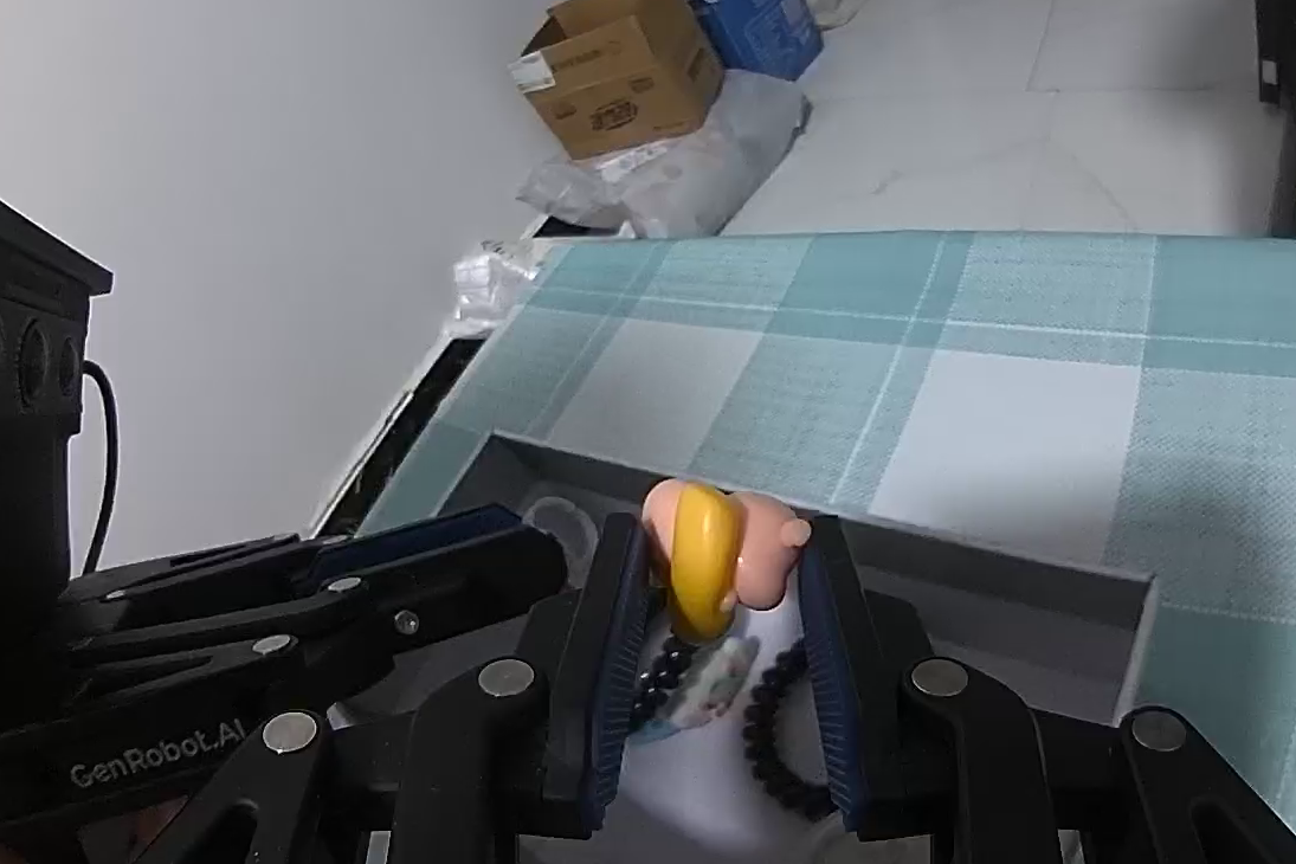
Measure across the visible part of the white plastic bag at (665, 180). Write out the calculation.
Physical size ≈ 41.8 cm
Opposite edges: (580, 223), (805, 110)
Size in pixels = √((805 − 580)² + (223 − 110)²) = 252 px
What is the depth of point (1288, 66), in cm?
34.5
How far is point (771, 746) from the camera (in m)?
0.165
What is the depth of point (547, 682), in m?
0.077
